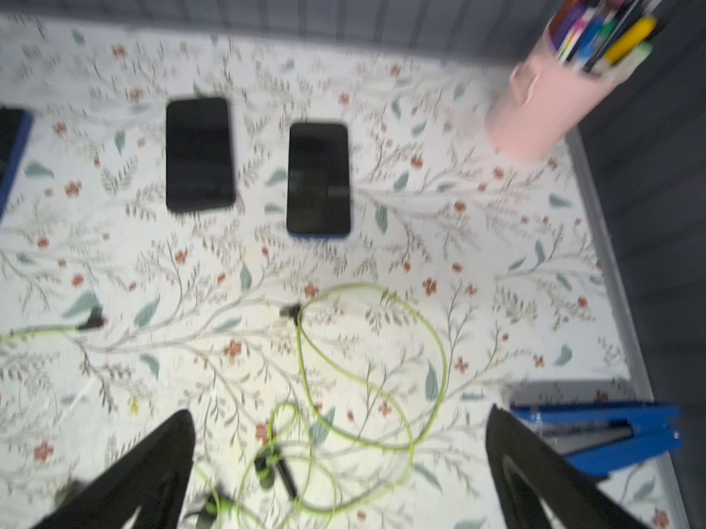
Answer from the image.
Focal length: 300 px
- So how far away from us is the floral-patterned table at (x=508, y=283) in this picture in inches? Number only.
= 13.2
- What is the depth value of the surface at (x=60, y=65) in inches? Number only.
= 13.7
- distance from camera to the wired earphones at (x=272, y=467) in inches? Number only.
= 9.9
- depth of the surface at (x=354, y=97)
[inches] Number only.
= 15.3
